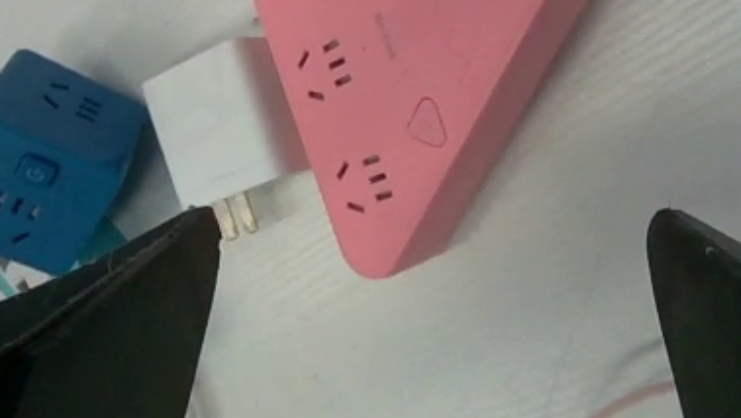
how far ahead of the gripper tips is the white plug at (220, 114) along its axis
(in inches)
4.3

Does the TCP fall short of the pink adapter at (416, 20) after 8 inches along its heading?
no

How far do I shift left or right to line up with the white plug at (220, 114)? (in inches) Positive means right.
-3.2

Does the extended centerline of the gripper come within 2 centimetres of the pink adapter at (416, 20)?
no

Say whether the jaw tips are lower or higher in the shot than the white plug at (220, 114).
lower

